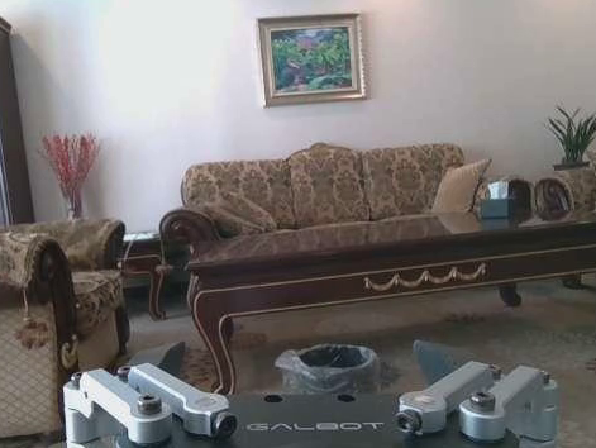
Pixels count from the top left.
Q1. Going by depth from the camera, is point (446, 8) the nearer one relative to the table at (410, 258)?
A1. No.

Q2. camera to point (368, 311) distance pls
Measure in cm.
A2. About 277.5 centimeters.

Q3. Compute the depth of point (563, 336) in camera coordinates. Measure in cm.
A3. About 212.7 centimeters.

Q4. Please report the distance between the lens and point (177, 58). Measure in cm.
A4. About 369.5 centimeters.

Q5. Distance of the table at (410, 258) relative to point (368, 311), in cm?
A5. About 103.9 centimeters.

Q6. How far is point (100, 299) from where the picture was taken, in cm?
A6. About 180.6 centimeters.

